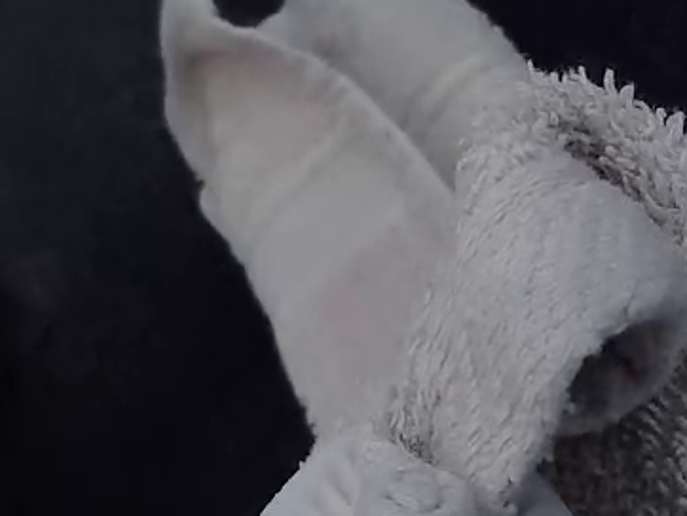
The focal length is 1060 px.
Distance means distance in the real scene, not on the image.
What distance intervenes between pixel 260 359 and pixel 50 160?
14.7cm

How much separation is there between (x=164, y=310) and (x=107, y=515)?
2.47 inches

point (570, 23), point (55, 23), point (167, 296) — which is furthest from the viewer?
point (55, 23)

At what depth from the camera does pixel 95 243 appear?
13.25 inches

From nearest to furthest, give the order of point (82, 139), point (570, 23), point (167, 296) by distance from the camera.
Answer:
point (570, 23) → point (167, 296) → point (82, 139)

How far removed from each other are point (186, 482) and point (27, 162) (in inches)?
6.62

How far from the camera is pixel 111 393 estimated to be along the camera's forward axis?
11.92 inches

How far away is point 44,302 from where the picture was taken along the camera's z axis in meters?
0.341

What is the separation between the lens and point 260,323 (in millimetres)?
280

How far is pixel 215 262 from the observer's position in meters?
0.300

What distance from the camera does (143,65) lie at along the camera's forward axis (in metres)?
0.366

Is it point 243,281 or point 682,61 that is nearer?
point 682,61

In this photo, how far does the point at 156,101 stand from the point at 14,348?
0.097 m

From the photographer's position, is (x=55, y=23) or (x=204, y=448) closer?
(x=204, y=448)

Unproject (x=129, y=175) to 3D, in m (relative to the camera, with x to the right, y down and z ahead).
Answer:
(-0.071, -0.027, 0.342)

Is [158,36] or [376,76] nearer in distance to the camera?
[376,76]

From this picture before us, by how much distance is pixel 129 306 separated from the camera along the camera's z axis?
0.314 metres

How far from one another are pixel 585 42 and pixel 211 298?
0.408 ft

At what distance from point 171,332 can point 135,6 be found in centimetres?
15.1

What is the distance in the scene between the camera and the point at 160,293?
30.9 centimetres

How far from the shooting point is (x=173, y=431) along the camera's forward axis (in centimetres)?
28.2

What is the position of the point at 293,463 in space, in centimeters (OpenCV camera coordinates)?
(-1.3, 5.1, 25.5)

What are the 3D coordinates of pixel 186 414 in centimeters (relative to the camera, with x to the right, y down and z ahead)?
(-4.3, 4.2, 28.2)
